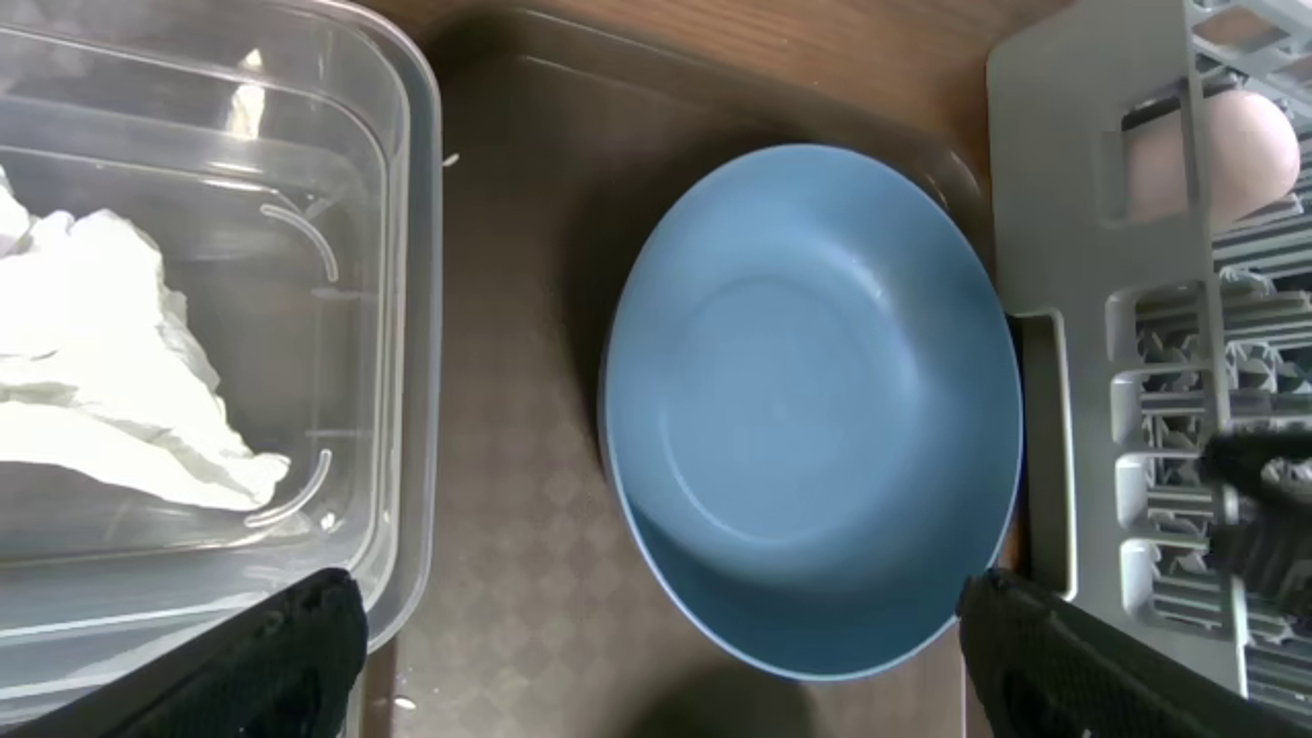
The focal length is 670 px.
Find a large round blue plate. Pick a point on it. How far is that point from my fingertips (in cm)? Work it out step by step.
Where the fingertips would meet: pixel (655, 605), depth: about 9.5 cm
Large round blue plate: pixel (821, 411), depth: about 30.4 cm
Ahead = object depth - fingertip depth = 30.4 - 9.5 = 20.9 cm
Right of the fingertips: about 7.3 cm
Down from the fingertips: about -1.5 cm
Straight-line distance = sqrt(ahead^2 + right^2 + down^2) = sqrt(20.9^2 + 7.3^2 + (-1.5)^2) = 22.2 cm
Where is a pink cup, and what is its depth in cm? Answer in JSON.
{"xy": [1222, 150], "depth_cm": 30.6}
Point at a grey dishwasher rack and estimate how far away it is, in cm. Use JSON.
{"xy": [1067, 411], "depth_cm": 33.9}
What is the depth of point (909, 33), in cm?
36.3
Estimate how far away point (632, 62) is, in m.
0.28
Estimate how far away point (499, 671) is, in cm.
23.4
